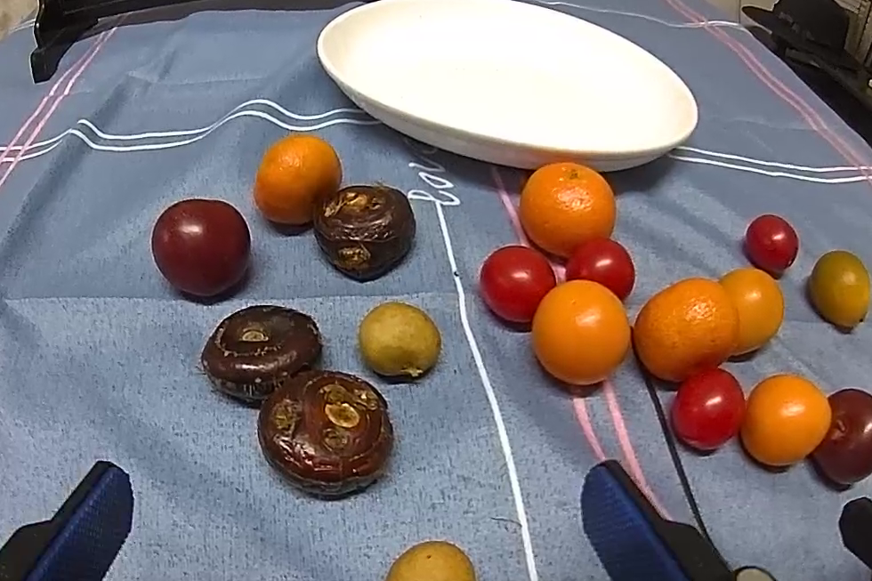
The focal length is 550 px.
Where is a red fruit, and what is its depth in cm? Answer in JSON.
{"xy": [202, 238], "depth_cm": 20.5}
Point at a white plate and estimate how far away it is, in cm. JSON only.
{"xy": [498, 80], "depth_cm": 35.0}
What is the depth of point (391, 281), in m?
0.233
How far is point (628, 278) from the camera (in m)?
0.205
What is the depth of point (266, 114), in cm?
30.5
